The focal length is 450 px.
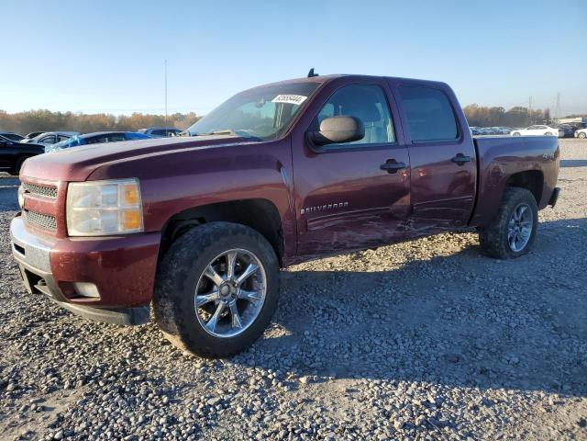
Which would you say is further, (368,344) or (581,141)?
(581,141)

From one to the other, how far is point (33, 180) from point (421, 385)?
283 cm

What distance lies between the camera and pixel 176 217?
2910mm

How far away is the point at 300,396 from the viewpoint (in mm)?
2617

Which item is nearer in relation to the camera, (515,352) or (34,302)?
(515,352)

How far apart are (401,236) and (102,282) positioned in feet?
8.62

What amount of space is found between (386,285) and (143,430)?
2755mm

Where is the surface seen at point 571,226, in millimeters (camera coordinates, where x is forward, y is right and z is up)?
(7004, 4352, -93)

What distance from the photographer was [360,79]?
12.9 ft

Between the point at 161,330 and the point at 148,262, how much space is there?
515mm

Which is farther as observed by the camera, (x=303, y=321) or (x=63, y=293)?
(x=303, y=321)

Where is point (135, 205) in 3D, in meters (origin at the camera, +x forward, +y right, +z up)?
(2.61, -0.92, 0.09)

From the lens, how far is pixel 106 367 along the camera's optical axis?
9.41ft

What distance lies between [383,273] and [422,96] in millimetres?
1849

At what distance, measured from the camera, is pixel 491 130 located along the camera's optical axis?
44.5 metres

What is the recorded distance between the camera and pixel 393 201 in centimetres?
392

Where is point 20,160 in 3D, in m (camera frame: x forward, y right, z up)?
(14.73, -8.98, 1.98)

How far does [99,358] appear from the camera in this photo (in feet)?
9.80

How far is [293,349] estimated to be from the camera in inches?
124

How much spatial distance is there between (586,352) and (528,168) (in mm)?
2759

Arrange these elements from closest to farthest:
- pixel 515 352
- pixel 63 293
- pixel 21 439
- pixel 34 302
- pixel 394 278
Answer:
1. pixel 21 439
2. pixel 63 293
3. pixel 515 352
4. pixel 34 302
5. pixel 394 278

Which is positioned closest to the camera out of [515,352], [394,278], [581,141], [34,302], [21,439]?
[21,439]

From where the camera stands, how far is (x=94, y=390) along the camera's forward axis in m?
2.62
